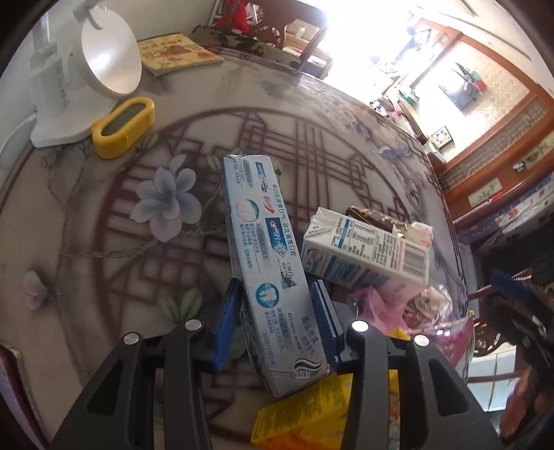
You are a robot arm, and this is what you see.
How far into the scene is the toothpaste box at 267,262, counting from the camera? Depth: 0.114m.
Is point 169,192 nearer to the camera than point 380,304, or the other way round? Point 380,304 is the nearer one.
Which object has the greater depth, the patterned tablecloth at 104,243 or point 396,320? The more distant is point 396,320.
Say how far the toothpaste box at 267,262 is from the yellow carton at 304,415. I'd say 0.110m.
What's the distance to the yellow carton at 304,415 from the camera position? About 0.104m.
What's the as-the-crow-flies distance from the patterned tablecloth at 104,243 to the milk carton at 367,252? 0.218m or so.
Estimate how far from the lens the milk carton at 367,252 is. 0.151m.
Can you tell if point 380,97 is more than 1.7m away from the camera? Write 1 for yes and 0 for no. 1
